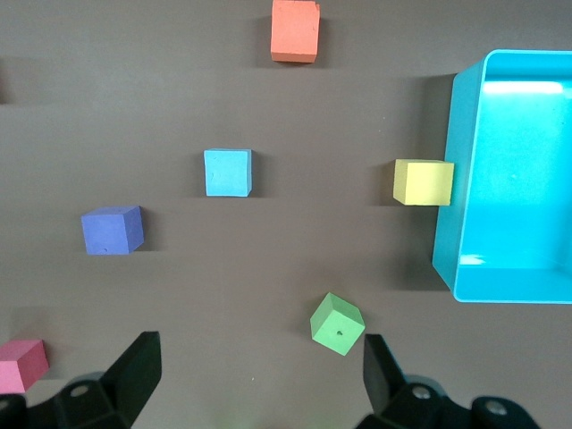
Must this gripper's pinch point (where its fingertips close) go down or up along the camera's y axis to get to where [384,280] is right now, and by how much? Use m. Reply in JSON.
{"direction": "down", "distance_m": 0.048}

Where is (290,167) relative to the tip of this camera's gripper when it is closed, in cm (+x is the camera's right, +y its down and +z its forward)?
(1.5, -13.4, 36.9)

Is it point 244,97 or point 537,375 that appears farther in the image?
point 537,375

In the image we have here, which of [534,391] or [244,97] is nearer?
[244,97]

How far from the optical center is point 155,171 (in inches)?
21.07

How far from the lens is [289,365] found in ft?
2.022

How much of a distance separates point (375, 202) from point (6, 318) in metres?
0.662

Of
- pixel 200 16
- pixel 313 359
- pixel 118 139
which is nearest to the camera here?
pixel 200 16

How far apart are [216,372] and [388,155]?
1.566 feet

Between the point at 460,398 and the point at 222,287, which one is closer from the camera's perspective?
the point at 222,287

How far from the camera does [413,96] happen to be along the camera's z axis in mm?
506

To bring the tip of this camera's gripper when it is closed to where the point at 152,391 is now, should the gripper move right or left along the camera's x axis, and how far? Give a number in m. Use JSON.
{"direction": "left", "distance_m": 0.045}

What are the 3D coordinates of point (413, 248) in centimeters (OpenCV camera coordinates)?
(20.4, 5.2, 56.2)

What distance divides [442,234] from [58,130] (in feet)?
1.984

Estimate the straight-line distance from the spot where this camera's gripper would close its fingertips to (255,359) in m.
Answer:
0.494

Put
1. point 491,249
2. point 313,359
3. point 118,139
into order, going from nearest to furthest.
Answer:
point 118,139 → point 491,249 → point 313,359

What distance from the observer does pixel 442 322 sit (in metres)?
0.594

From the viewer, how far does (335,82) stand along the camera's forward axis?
0.503 metres

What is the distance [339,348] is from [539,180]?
1.338ft

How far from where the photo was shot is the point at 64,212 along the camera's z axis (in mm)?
552

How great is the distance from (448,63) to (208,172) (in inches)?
14.84

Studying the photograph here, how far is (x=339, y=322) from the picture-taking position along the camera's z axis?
0.529 metres

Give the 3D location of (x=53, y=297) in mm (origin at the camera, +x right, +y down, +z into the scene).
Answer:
(-404, 140, 588)

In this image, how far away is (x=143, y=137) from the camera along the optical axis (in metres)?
0.523

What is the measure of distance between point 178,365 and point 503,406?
62.3 cm

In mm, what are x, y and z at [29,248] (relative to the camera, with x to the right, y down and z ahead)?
(-430, 55, 568)

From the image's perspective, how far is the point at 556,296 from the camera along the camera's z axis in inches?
18.87
